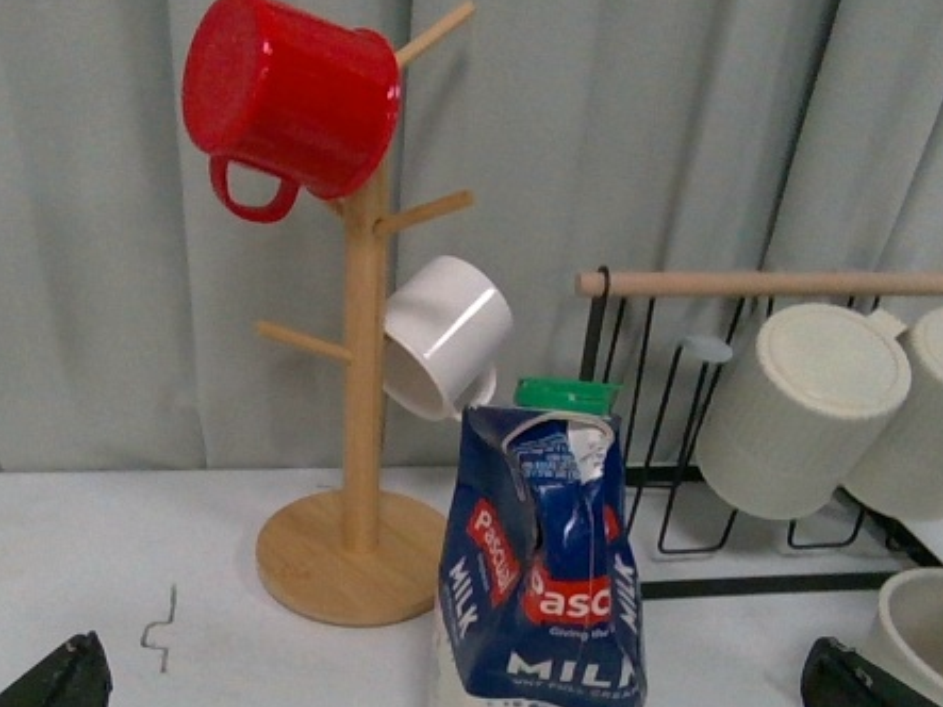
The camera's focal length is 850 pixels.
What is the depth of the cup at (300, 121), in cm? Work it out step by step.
Actual size: about 8.9 cm
Edges: (183, 82), (384, 150)
Apparent size = sqrt((384 - 183)^2 + (150 - 82)^2) = 212 px
Depth = focal length * actual size / apparent size = 850 * 8.9 / 212 = 35.7 cm
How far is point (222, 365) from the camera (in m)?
0.541
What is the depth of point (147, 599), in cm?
49.2
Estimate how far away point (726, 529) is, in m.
0.513
